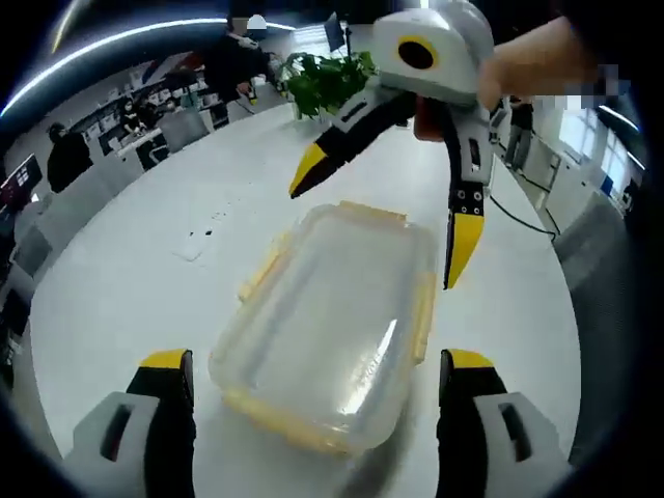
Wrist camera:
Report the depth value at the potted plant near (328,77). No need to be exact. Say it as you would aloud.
Four hundred sixty-six millimetres.
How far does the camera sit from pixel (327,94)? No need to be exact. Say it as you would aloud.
Five hundred twenty-seven millimetres.
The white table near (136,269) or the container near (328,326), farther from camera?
The white table.
